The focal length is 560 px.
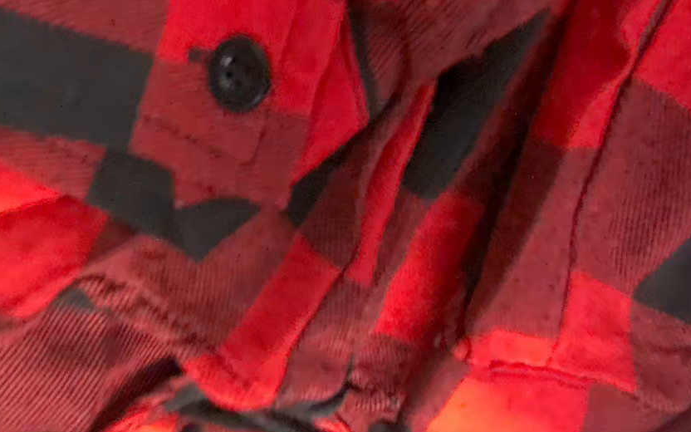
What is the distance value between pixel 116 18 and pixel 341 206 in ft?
0.171

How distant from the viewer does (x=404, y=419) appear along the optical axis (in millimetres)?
136

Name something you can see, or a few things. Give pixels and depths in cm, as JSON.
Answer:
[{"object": "bunched hem", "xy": [249, 365], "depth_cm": 11.4}]

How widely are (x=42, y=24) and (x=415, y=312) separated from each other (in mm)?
96

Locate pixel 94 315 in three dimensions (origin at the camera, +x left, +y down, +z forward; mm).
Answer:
(53, 19, 115)

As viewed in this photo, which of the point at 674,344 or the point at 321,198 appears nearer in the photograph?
the point at 321,198

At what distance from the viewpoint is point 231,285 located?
11.2 centimetres

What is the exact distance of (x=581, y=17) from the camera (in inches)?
4.20

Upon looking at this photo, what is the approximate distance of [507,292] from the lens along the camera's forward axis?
0.123m

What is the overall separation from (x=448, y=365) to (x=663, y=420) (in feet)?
0.174

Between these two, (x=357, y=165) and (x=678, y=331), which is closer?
(x=357, y=165)

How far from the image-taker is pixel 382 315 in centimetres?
13.1

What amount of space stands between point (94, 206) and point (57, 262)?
1.4cm

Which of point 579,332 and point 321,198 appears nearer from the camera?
point 321,198

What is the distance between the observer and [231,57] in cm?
9.2

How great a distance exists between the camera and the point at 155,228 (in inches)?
4.09

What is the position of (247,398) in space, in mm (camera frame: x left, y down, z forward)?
(20, 34, 116)

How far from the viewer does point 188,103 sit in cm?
9.4
